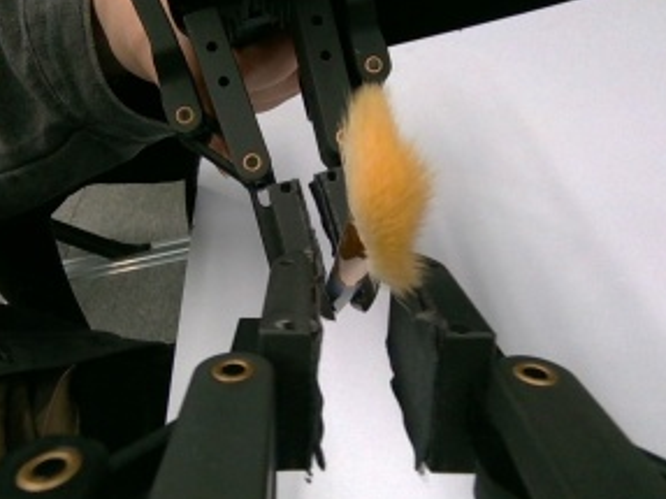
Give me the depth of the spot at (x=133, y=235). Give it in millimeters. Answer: ~1285 millimeters
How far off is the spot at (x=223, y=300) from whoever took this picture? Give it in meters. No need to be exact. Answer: ~0.31 meters
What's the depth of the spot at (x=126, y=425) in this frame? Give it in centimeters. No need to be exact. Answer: ~39 centimeters
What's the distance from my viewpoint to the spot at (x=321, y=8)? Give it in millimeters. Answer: ~146 millimeters
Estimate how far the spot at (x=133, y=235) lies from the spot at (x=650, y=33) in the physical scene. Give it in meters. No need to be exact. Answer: ~1.17 meters
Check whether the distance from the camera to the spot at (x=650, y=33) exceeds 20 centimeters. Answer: Yep
